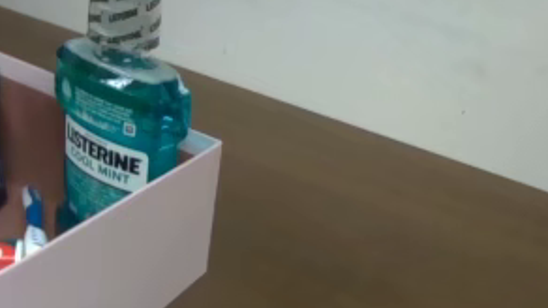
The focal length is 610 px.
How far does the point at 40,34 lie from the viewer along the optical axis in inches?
28.78

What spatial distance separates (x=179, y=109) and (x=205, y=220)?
8.0 centimetres

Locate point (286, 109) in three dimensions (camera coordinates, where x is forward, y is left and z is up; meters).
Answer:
(0.655, -0.016, 0.046)

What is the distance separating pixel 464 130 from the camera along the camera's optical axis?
0.607 metres

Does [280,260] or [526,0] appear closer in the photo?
[280,260]

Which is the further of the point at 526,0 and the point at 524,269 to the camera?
the point at 526,0

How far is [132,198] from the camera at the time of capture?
29.1cm

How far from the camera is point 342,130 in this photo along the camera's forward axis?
63.5cm

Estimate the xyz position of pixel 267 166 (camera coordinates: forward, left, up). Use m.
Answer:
(0.538, 0.003, -0.011)

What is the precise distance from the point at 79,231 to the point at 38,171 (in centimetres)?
18.9

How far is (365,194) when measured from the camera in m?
0.521

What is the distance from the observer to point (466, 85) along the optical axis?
59.1 cm

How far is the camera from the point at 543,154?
0.581m

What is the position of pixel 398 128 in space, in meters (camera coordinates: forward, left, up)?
(0.636, -0.133, 0.027)

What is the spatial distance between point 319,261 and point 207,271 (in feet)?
0.258

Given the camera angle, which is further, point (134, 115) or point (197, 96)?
point (197, 96)

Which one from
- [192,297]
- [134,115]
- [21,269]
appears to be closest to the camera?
[21,269]

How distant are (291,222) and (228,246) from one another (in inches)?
2.40

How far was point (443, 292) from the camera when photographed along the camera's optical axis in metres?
0.410

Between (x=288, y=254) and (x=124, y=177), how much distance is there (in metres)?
0.141

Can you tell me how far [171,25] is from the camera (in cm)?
70.6

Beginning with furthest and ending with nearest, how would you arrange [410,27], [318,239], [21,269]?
[410,27] → [318,239] → [21,269]

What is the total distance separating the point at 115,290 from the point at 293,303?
11.8cm
